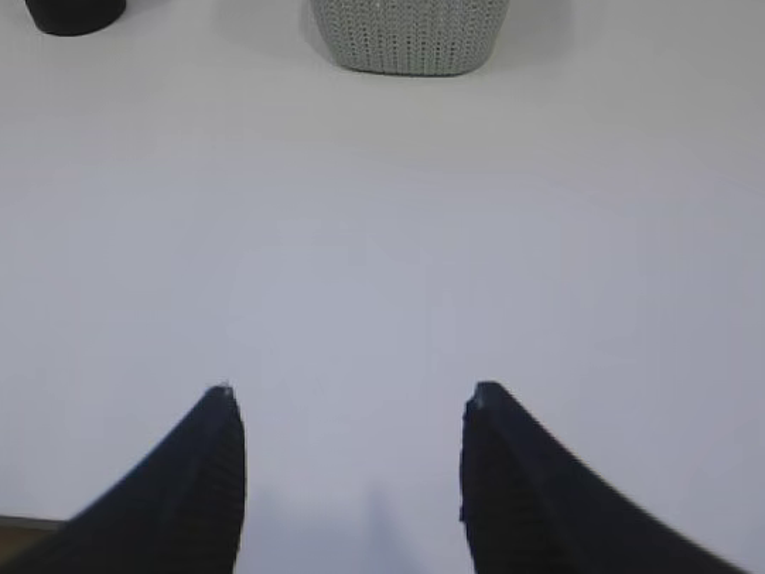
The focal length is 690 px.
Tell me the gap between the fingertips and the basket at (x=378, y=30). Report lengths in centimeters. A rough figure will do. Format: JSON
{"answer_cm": 41}
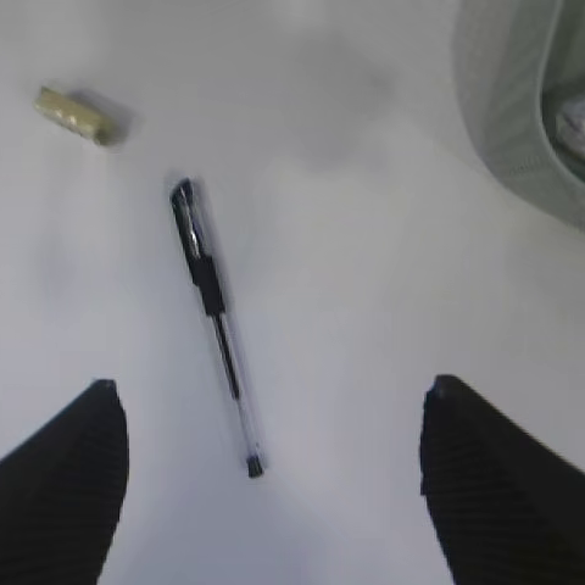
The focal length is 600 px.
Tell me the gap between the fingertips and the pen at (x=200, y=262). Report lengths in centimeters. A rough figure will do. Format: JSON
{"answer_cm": 19}
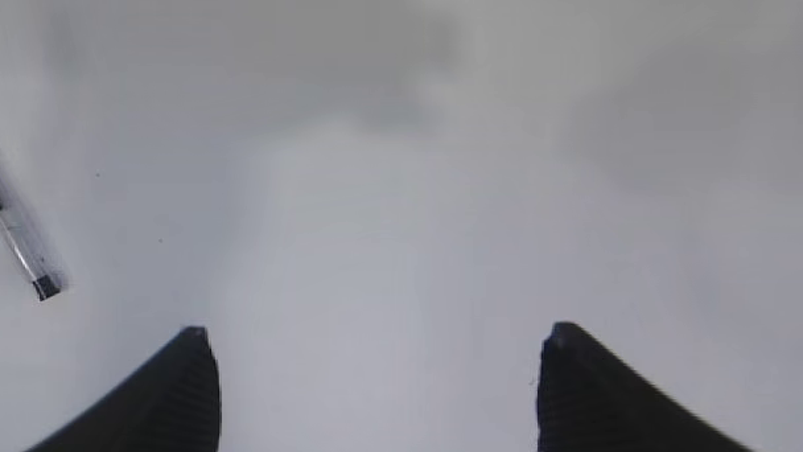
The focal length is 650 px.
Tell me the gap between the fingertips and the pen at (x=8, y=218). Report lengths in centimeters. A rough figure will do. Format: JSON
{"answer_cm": 21}
